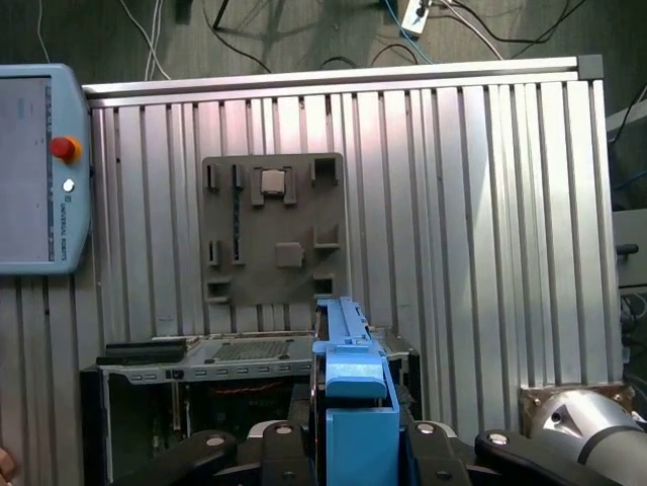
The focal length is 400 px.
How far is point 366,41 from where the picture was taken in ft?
4.779

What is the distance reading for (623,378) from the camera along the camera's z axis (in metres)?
0.594

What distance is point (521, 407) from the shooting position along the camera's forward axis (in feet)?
1.945

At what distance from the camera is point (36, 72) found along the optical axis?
0.560m

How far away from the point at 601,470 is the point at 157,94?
0.780m

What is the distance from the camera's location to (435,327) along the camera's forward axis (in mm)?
597

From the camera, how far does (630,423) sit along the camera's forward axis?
1.658 feet

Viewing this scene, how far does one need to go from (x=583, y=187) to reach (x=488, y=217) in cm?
15.3

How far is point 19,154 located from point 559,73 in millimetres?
802

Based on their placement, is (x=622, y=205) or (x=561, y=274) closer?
(x=561, y=274)

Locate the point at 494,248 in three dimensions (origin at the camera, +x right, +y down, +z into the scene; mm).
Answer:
(260, 1, 599)

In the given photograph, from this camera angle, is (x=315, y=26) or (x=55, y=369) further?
(x=315, y=26)

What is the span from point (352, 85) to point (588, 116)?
362 millimetres

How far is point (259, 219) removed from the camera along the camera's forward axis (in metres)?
0.591

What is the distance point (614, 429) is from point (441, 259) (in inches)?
11.74

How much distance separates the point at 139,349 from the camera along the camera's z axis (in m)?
0.449

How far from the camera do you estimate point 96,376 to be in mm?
419

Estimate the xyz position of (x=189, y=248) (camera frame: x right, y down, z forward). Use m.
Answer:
(-0.196, 0.001, 0.597)

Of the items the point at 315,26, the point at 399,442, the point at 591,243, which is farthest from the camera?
the point at 315,26

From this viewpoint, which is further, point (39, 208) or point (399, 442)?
point (39, 208)

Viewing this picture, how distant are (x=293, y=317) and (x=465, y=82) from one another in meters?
0.437

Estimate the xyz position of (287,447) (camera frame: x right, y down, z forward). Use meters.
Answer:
(-0.008, 0.050, 0.100)

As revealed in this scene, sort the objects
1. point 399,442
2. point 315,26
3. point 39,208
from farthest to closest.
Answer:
point 315,26, point 39,208, point 399,442
